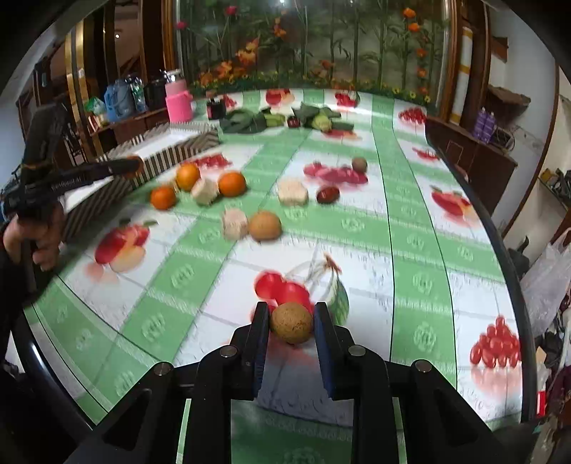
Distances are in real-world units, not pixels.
Between the point at (289,252) and the point at (187,156), how far is it? Tell me briefly. -> Somewhere around 275mm.
From the camera, how far is the point at (289,252)? Tell me briefly. -> Somewhere near 185mm.
So how much further back is the point at (187,156) than the point at (157,303), then? Tell me briefly. -> It's 172mm farther away.
How far is the point at (306,317) from where the picture was taken? Tell me briefly. -> Roughly 116mm from the viewpoint.
